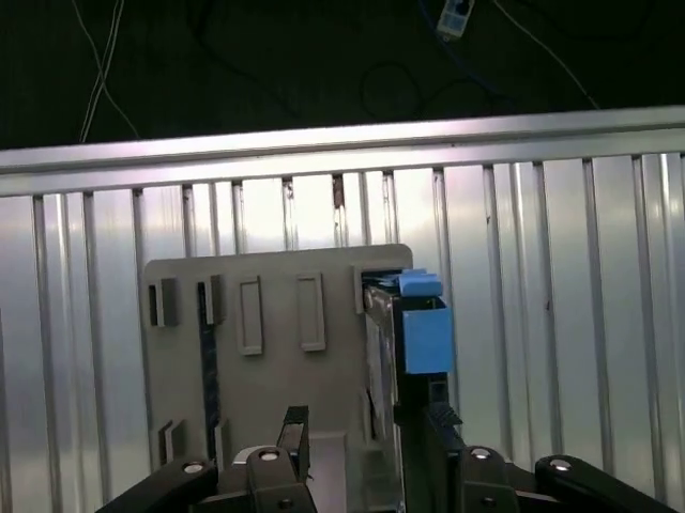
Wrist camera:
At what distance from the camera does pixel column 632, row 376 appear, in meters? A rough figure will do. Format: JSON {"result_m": 0.33}
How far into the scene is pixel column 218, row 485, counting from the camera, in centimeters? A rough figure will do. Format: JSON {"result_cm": 11}
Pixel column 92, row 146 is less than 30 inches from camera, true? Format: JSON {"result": true}
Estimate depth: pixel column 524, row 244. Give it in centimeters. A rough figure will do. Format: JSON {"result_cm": 33}
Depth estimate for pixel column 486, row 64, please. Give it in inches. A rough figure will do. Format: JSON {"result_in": 46}
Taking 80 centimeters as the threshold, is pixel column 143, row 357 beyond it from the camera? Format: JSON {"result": false}
